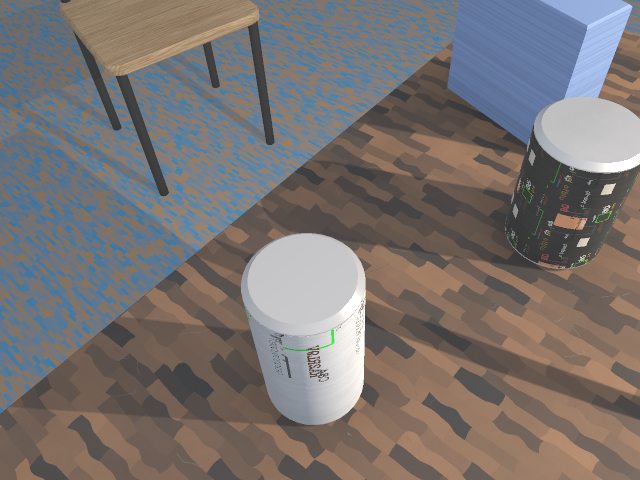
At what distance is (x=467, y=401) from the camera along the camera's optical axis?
39.1 centimetres

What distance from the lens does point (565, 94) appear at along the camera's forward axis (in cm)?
47.5

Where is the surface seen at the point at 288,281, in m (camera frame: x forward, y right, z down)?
(0.309, -0.016, 0.022)

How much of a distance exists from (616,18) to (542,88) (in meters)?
0.073

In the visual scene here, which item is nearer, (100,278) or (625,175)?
(625,175)

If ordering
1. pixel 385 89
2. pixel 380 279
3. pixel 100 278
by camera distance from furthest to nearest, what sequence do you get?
pixel 385 89
pixel 100 278
pixel 380 279

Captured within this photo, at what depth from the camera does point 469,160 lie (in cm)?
53.3

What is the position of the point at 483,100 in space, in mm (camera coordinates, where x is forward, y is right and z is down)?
(560, 154, -132)

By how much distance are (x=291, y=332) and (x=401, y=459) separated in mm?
135

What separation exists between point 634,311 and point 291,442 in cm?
26.1

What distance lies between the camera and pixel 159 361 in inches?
16.55

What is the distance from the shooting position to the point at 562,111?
40.2cm

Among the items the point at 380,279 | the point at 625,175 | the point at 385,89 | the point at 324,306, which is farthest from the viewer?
the point at 385,89

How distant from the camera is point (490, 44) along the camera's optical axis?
518 millimetres

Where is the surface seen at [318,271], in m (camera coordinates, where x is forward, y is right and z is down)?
(0.312, -0.001, 0.017)

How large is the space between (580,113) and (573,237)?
8.6 centimetres

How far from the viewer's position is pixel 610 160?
37.0cm

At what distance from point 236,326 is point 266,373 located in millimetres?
89

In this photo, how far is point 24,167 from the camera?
6.285 ft

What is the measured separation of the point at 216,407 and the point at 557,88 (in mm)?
360

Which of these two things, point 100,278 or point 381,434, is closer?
point 381,434

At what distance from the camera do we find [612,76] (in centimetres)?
59.9
